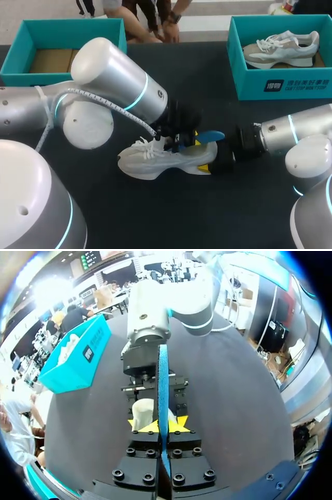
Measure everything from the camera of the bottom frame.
Question: What's the camera depth reading for the insole @ <163, 381>?
1. 3 inches
2. 5 inches
Answer: 1

Question: does pixel <163, 338> sit closer to the lens than pixel <172, 428> does
1. No
2. Yes
Answer: 1

Question: What's the camera depth reading for pixel <214, 418>?
1. 18 inches
2. 9 inches
Answer: 2

Question: Who is nearer to the camera, pixel <211, 347> or pixel <251, 404>?
1. pixel <251, 404>
2. pixel <211, 347>
Answer: 1

